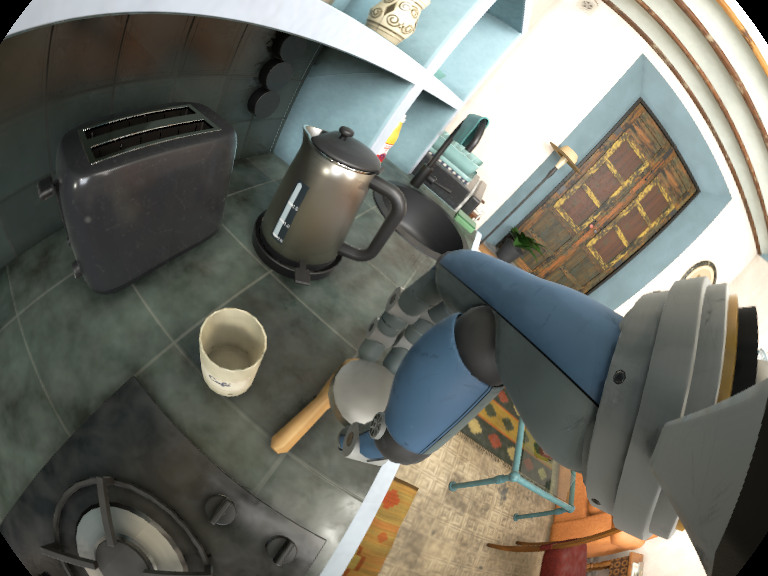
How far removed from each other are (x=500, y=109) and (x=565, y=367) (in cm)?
258.4

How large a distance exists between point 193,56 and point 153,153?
0.238 meters

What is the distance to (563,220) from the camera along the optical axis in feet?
7.721

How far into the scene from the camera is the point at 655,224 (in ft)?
5.961

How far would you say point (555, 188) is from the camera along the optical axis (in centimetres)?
222.2

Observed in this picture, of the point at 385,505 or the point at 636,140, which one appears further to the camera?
the point at 636,140

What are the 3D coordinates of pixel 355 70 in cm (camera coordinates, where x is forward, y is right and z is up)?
(46.6, -6.2, 47.6)

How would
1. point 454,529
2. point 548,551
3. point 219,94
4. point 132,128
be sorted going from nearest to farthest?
1. point 132,128
2. point 219,94
3. point 548,551
4. point 454,529

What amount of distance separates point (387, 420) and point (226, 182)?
388 millimetres

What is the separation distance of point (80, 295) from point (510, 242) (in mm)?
2884

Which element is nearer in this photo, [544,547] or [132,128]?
[132,128]

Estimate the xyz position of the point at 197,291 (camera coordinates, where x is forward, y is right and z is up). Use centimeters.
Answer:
(33.7, -27.3, -0.5)

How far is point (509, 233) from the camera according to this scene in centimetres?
266.6

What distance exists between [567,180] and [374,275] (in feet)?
8.617

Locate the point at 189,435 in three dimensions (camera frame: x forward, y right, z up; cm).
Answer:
(22.8, -22.4, -17.0)

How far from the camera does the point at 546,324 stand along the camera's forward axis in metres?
0.081

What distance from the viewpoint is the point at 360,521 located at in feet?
0.869

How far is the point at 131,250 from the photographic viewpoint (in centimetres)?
23.7

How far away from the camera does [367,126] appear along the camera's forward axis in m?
0.530

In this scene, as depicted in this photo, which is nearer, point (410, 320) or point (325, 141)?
point (410, 320)

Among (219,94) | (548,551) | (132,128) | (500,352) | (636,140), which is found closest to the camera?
(500,352)

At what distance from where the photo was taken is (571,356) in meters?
0.066

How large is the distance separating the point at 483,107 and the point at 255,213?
2.324 metres
